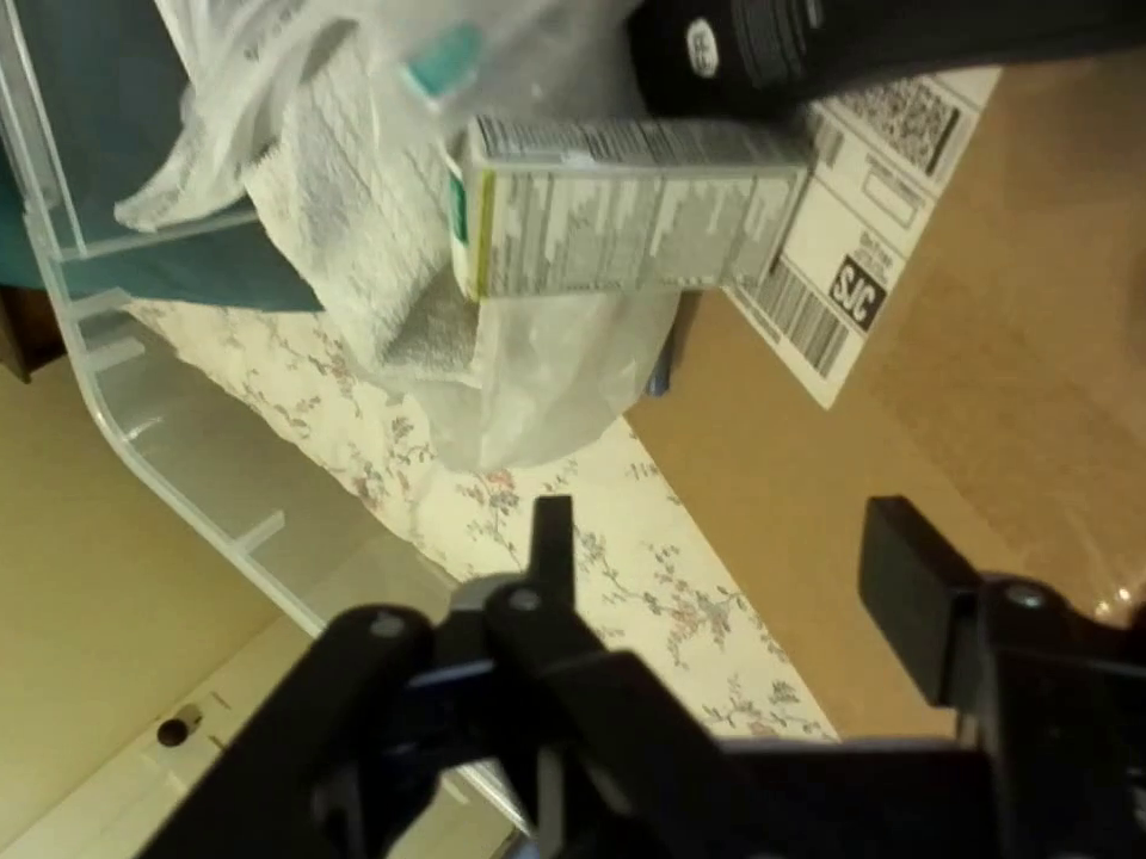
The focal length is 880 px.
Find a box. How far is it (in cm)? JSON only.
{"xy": [620, 204], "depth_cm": 25.6}
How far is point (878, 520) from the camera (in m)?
0.157
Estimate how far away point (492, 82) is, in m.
0.247
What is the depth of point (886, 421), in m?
0.278
